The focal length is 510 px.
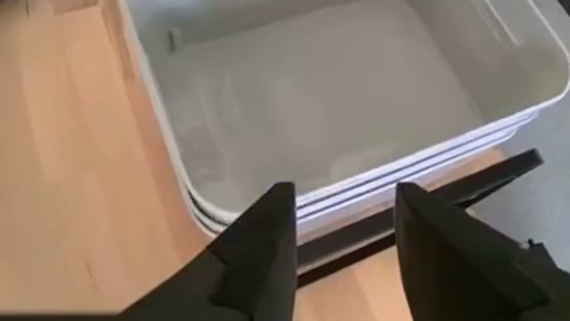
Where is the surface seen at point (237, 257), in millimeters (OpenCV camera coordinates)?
(-7, 13, 72)

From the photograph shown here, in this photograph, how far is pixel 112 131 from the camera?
0.503 m

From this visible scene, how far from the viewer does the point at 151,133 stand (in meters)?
0.508

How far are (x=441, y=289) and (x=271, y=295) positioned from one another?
0.086 feet

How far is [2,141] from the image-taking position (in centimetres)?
48.7

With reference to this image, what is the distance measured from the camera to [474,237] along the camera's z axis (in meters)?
0.077

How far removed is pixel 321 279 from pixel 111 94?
0.280 meters

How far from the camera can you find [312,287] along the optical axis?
0.471m

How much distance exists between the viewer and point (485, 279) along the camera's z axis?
2.55 inches

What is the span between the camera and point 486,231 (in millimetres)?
78

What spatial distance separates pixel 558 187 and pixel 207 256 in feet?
4.909

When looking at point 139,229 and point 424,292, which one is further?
point 139,229

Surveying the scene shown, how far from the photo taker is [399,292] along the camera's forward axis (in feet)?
1.575

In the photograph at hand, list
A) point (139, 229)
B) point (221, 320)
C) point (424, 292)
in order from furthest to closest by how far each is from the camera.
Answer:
point (139, 229) → point (424, 292) → point (221, 320)

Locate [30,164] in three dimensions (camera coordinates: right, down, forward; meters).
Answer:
(-0.242, 0.003, 0.482)

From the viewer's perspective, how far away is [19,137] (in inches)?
19.28

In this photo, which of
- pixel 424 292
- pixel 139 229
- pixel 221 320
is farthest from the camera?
pixel 139 229

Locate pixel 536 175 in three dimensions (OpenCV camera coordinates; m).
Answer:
(0.683, 0.039, 1.372)

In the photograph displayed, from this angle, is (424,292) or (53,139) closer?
(424,292)

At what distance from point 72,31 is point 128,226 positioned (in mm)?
229

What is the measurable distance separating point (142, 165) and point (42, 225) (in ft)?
0.334

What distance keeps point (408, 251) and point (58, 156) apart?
0.461 meters

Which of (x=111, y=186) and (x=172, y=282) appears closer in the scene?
(x=172, y=282)
